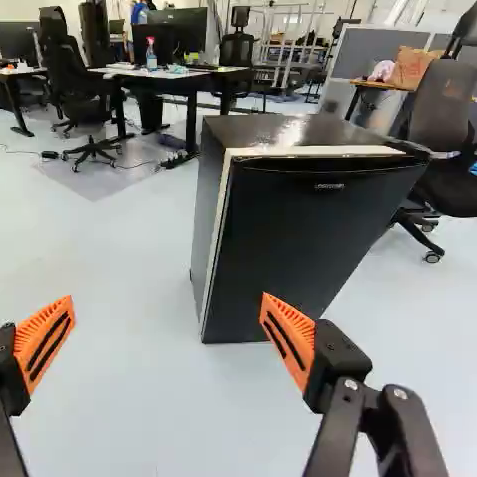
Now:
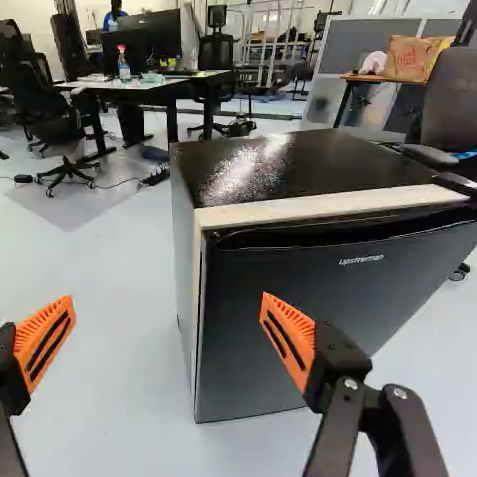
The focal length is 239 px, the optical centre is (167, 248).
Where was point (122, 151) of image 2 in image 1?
[140, 137]
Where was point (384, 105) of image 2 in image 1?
[390, 112]
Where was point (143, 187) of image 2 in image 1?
[160, 170]
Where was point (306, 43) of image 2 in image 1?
[324, 48]
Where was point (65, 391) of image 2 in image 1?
[97, 316]
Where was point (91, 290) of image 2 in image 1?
[116, 247]
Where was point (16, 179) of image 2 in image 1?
[43, 154]
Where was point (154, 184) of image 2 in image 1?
[171, 168]
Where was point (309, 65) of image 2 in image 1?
[324, 69]
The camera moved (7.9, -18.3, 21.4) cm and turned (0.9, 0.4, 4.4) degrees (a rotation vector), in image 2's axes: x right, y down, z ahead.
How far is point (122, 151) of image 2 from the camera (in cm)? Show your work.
Same point in image 1: (140, 137)
Lens distortion: small
Without the rotation = (140, 137) rotated by (-0.9, -0.4, -4.4) degrees = (130, 144)
Disparity in x = 130 - 122 = 8 px, too small to triangulate
Depth by eye ≈ 307.6 cm
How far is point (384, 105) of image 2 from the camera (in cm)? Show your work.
Same point in image 1: (390, 112)
Lens distortion: too large to triangulate
Depth by eye ≈ 258.7 cm
